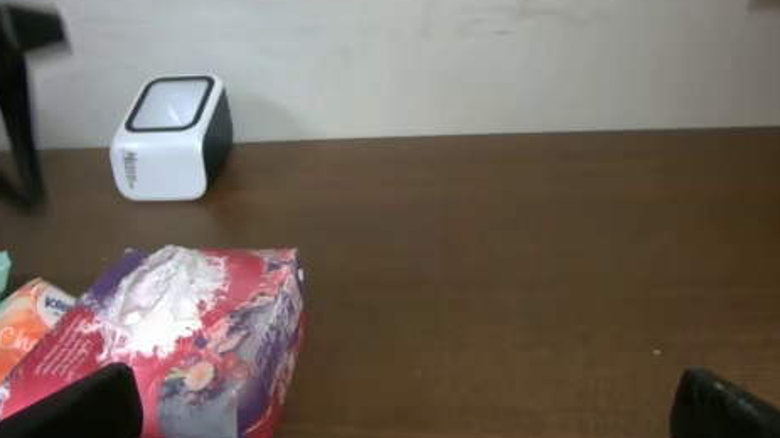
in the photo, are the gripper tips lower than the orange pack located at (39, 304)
yes
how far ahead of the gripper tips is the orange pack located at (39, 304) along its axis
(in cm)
18.6 centimeters
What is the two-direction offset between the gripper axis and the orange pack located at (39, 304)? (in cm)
left: 21.2 centimeters, down: 11.7 centimeters
